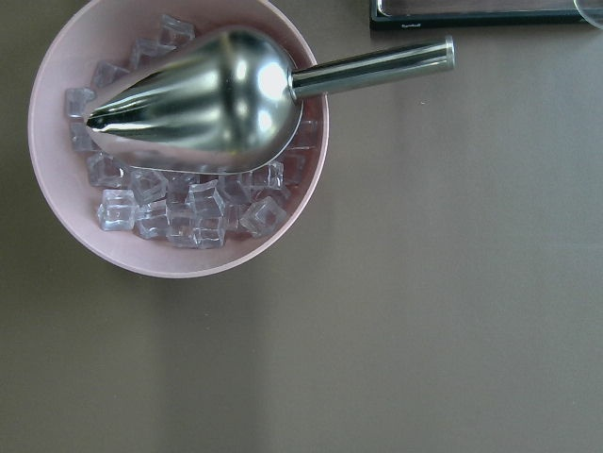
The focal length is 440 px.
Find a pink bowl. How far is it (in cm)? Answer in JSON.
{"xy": [104, 30], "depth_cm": 30.7}
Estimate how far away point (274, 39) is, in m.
0.293
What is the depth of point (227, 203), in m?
0.324
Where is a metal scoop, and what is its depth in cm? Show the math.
Position in the image: (217, 108)
Edge pixels: (242, 28), (293, 133)
Span in pixels = sqrt((293 - 242)^2 + (133 - 28)^2) = 117 px
Physical span: about 7.1 cm
Depth = focal length * physical span / span in pixels = 440 * 7.1 / 117 = 26.7 cm
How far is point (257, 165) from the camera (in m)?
0.292
